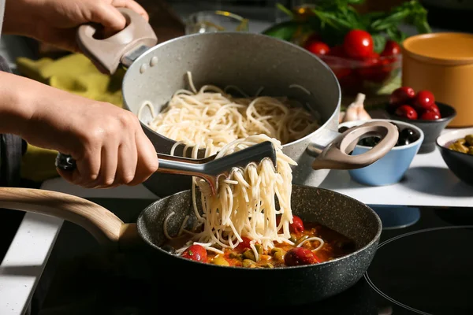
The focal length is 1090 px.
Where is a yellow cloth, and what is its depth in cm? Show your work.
Pixel: (70, 82)
Opposite edges: (26, 178), (86, 58)
Size in the image = sqrt((86 - 26)^2 + (178 - 58)^2) = 134 px
True size: about 17.9 cm
Depth = focal length * true size / size in the image = 1090 * 17.9 / 134 = 145.6 cm
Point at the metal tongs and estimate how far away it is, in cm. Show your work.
Pixel: (201, 164)
Opposite edges: (56, 166), (275, 160)
Size in the image = sqrt((275 - 56)^2 + (166 - 160)^2) = 219 px
True size: about 21.5 cm
Depth = focal length * true size / size in the image = 1090 * 21.5 / 219 = 107.0 cm
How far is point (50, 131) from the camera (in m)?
0.959
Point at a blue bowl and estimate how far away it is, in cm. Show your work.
Pixel: (389, 161)
Opposite edges: (355, 180), (422, 131)
Size in the image = sqrt((422 - 355)^2 + (180 - 131)^2) = 83 px
True size: about 9.4 cm
Depth = focal length * true size / size in the image = 1090 * 9.4 / 83 = 123.4 cm
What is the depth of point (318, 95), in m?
1.281
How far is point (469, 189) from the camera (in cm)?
123.7
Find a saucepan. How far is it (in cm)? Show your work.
Pixel: (240, 72)
Opposite edges: (77, 39), (394, 141)
Size in the image = sqrt((394 - 77)^2 + (141 - 39)^2) = 333 px
True size: about 38.8 cm
Depth = focal length * true size / size in the image = 1090 * 38.8 / 333 = 127.0 cm
